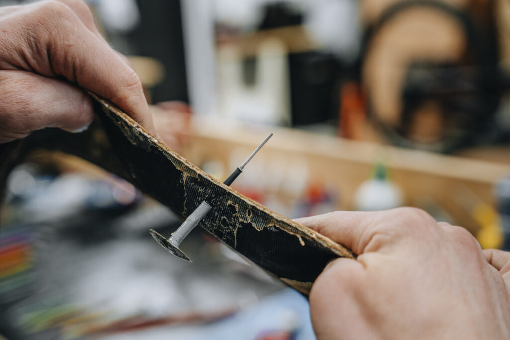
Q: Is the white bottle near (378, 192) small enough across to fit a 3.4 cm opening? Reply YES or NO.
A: NO
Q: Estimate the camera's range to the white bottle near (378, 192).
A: 56 cm
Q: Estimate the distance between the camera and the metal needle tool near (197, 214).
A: 18 cm
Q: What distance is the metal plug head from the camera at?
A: 17 cm
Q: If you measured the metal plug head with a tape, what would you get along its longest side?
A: 2 cm
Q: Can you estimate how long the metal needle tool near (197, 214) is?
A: 6 cm
